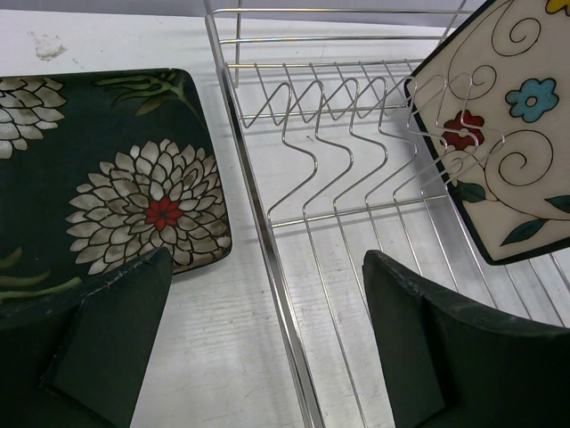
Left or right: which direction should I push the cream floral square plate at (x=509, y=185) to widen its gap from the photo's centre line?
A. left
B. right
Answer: B. right
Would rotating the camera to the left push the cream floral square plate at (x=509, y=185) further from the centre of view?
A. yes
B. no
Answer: A. yes
